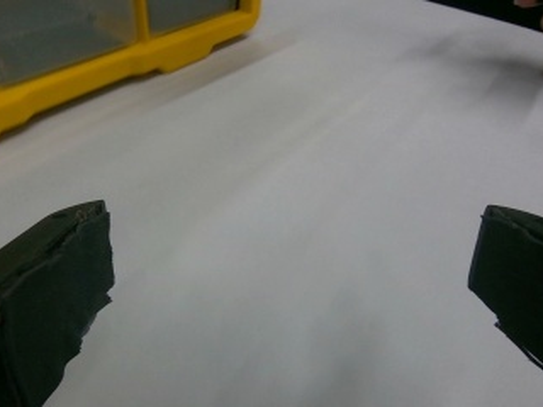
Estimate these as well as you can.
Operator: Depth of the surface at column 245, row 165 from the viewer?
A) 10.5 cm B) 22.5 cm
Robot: B) 22.5 cm
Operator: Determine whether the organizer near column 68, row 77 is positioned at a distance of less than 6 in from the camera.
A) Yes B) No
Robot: B) No
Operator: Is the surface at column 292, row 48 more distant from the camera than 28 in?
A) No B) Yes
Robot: A) No
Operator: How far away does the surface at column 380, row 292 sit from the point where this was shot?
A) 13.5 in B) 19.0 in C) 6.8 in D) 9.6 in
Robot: C) 6.8 in
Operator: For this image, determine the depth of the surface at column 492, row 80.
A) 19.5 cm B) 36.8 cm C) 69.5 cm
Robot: B) 36.8 cm
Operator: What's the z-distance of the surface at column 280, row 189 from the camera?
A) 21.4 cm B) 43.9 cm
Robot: A) 21.4 cm
